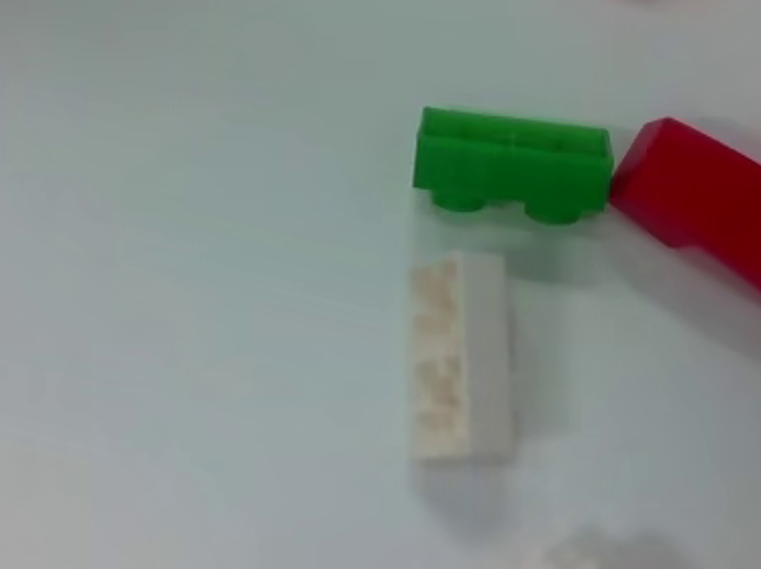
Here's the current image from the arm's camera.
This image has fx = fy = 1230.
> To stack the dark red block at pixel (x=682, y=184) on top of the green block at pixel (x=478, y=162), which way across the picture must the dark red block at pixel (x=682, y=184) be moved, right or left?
left
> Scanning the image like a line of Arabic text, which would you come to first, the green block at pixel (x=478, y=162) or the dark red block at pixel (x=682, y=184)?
the dark red block
